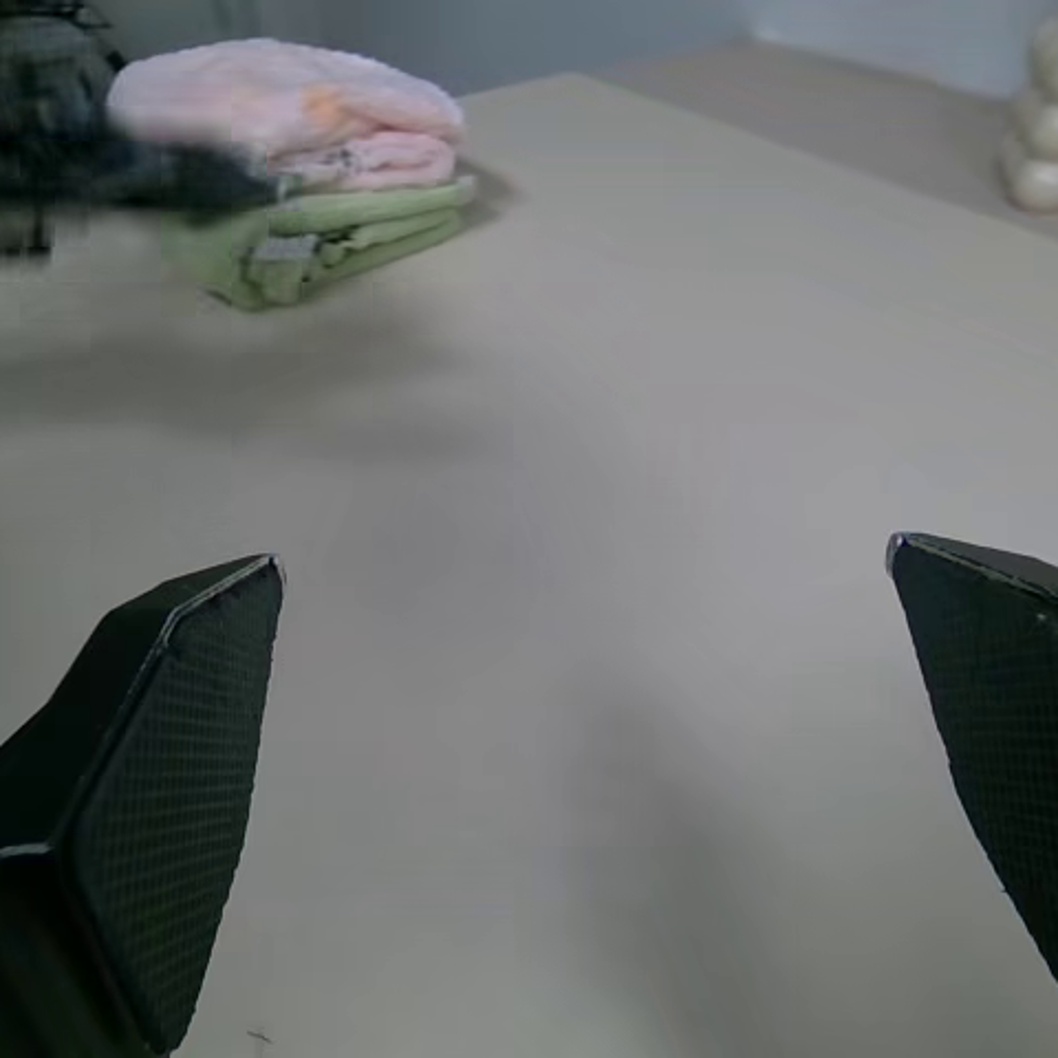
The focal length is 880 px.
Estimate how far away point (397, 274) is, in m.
0.461
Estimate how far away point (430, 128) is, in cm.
46.1
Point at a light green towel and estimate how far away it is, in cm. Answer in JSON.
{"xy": [276, 254], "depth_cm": 42.1}
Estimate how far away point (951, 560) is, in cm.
8.9
